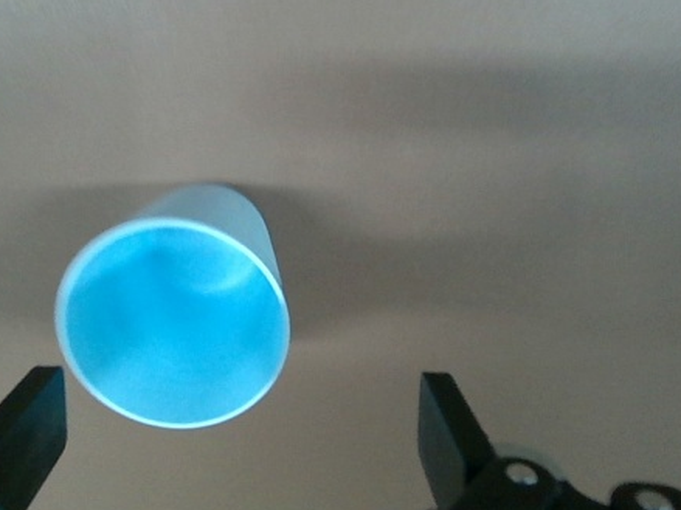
the cup horizontal offset from tool tip	3.8 cm to the left
gripper advance to level with the cup	9.9 cm
